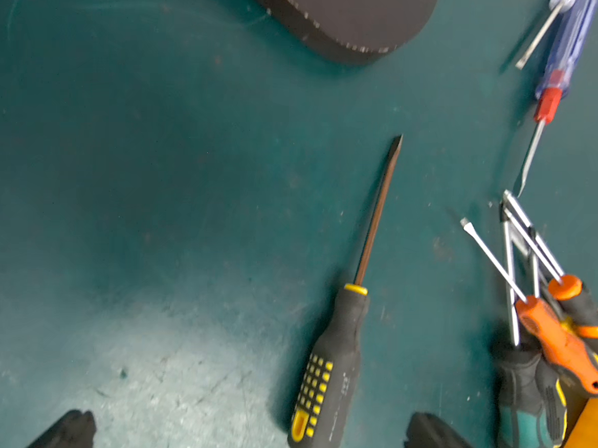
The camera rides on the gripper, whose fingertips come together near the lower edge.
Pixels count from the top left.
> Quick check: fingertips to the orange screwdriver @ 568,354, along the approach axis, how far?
11.8cm
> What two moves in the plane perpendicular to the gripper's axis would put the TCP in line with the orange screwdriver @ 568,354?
right by 22.2cm, down by 8.7cm
